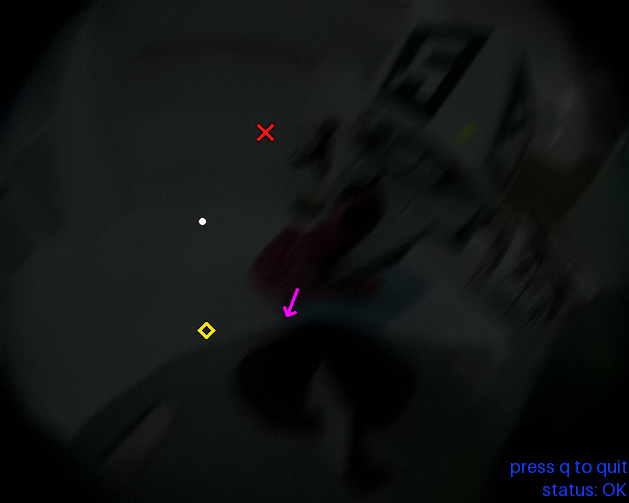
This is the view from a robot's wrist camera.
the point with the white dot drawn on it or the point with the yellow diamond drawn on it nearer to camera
The point with the yellow diamond drawn on it.
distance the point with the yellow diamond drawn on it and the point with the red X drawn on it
0.497 m.
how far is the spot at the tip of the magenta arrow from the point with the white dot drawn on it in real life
0.281 m.
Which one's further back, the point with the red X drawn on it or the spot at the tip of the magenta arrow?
The point with the red X drawn on it.
